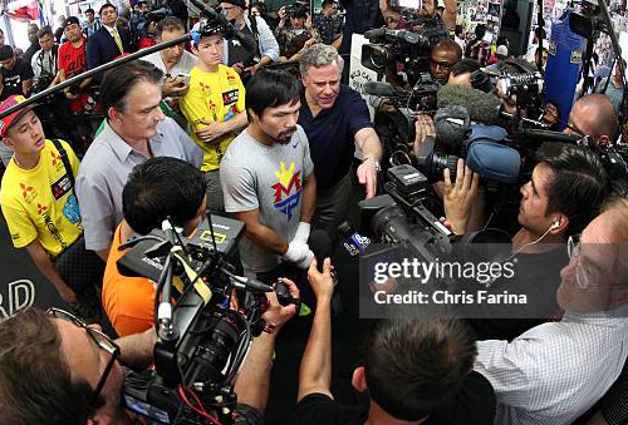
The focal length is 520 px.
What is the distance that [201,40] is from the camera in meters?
2.73

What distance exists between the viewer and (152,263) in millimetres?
1135

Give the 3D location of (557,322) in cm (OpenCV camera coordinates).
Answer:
(62, 28, 138)

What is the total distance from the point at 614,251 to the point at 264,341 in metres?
0.92

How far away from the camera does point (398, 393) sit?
3.46 feet

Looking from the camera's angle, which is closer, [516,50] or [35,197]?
[35,197]

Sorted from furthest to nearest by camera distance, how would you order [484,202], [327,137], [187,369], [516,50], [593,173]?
[516,50], [327,137], [484,202], [593,173], [187,369]

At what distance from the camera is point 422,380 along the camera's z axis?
1.06 m

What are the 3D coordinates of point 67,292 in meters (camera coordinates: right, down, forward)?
(-1.13, 0.37, 2.37)

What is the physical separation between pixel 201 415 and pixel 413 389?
42 cm

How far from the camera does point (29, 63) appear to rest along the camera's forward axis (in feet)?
18.1

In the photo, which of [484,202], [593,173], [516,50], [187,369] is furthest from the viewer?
[516,50]

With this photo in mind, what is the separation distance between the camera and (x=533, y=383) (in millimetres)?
1299

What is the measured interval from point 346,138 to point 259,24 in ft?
6.75

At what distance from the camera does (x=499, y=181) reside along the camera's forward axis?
1888 millimetres

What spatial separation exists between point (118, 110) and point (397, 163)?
1136 mm

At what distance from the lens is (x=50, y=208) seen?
7.33ft

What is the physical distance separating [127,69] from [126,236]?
80cm

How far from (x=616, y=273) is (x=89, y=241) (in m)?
1.76

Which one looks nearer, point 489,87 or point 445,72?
point 489,87

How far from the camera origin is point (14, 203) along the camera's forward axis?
212 centimetres

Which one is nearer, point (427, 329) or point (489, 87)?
point (427, 329)

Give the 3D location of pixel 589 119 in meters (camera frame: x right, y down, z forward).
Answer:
(1.12, -0.38, 2.18)
